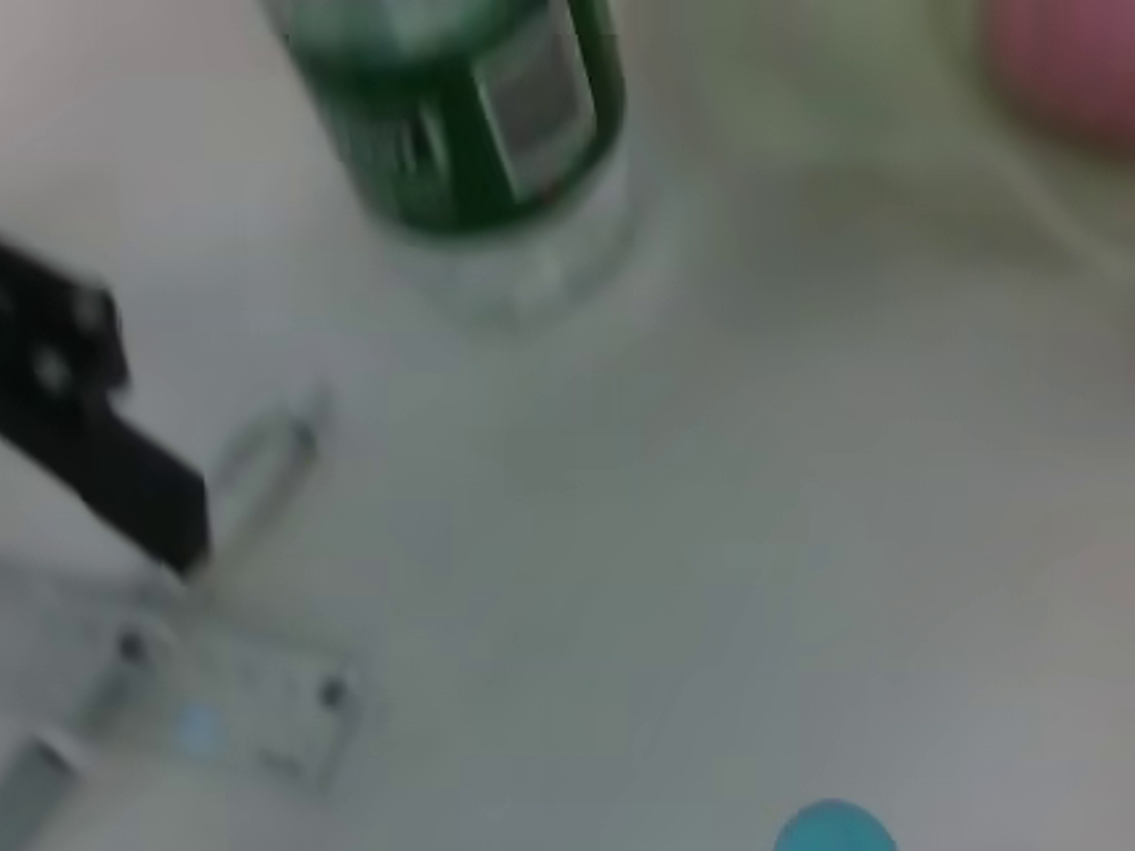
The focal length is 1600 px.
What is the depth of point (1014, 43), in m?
0.29
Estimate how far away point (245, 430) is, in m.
0.34
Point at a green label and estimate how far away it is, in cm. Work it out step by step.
Location: (473, 136)
Edge pixels: (337, 147), (623, 88)
Span in the image = √((623 − 337)² + (147 − 88)²) = 292 px
True span ≈ 5.5 cm
Distance = focal length × true span / span in the image = 1600 × 5.5 / 292 = 30.1 cm
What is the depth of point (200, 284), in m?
0.36
